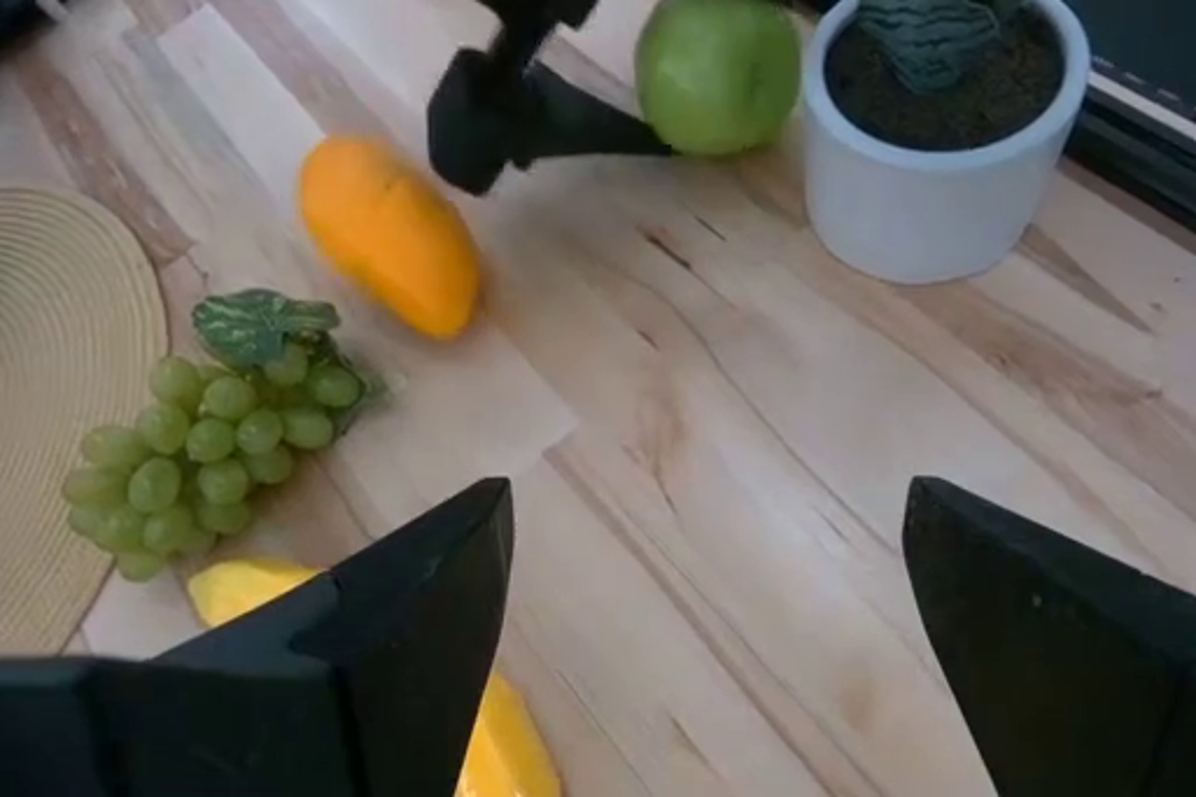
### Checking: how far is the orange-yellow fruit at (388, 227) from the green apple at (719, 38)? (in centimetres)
About 15.5 cm.

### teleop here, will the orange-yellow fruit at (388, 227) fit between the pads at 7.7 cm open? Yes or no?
yes

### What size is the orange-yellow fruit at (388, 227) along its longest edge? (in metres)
That's around 0.101 m.

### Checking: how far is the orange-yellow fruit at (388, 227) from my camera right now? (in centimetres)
Somewhere near 31.3 cm.

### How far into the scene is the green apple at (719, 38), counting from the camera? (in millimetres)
About 305 mm from the camera.

